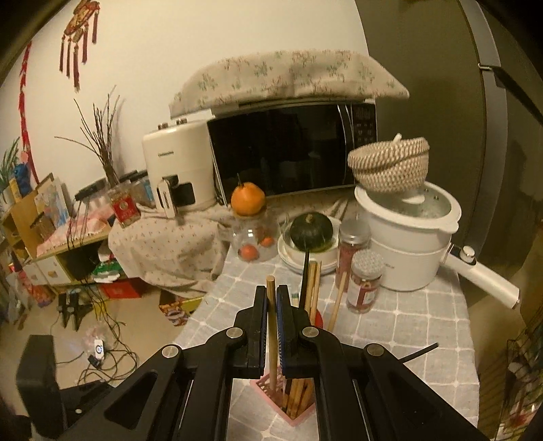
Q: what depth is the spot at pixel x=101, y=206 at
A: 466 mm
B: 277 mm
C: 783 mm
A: C
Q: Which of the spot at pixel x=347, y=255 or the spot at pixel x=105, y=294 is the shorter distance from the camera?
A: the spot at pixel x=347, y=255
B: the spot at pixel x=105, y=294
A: A
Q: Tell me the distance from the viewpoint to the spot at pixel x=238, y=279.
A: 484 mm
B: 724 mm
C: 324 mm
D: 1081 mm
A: A
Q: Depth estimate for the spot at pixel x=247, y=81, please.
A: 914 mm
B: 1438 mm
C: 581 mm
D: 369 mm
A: D
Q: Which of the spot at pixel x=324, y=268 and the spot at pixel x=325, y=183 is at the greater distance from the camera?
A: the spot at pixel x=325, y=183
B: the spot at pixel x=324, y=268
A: A
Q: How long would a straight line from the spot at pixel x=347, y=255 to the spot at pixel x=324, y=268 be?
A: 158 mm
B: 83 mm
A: B
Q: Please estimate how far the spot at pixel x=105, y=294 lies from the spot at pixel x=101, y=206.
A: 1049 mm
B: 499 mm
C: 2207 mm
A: B
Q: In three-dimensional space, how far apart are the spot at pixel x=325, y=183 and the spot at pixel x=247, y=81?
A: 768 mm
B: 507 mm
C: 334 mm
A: C
